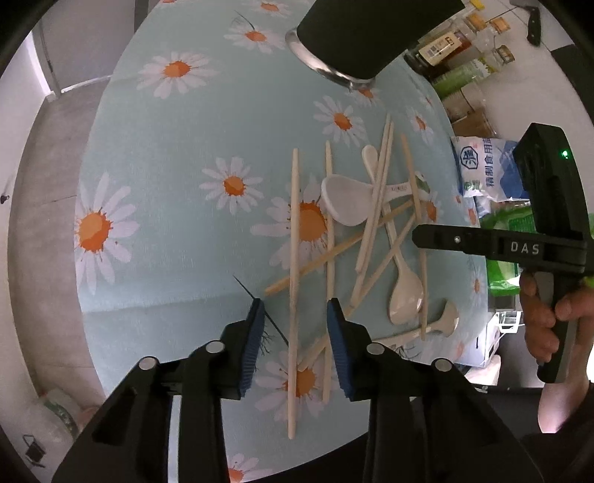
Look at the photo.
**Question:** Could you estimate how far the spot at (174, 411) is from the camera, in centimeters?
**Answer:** 9.4 centimeters

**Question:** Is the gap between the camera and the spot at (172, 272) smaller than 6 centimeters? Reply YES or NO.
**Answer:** NO

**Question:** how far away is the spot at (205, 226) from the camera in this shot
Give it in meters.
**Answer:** 0.121 meters

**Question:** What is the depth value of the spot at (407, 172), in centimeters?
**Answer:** 20.7 centimeters

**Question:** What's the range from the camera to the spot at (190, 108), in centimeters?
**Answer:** 12.3 centimeters

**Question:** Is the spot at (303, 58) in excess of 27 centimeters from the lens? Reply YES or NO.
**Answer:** NO

